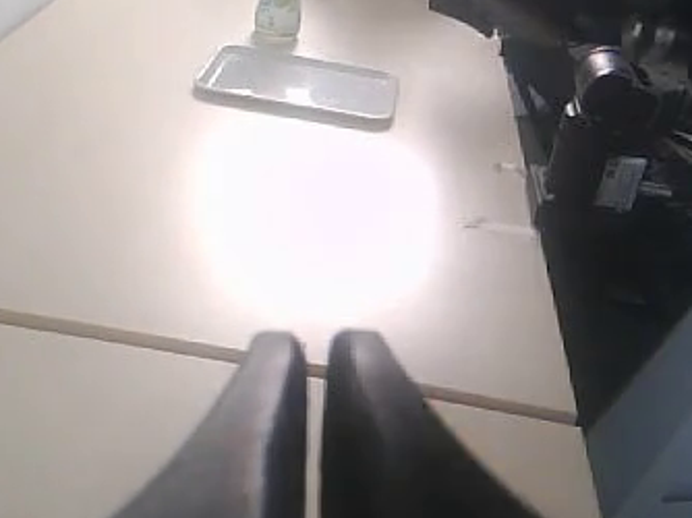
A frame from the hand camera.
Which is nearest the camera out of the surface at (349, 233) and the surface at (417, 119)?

surface at (349, 233)

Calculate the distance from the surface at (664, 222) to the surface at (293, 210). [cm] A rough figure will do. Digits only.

26

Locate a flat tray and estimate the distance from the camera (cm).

(297, 83), 82 cm

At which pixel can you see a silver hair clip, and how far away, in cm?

No silver hair clip in this image.

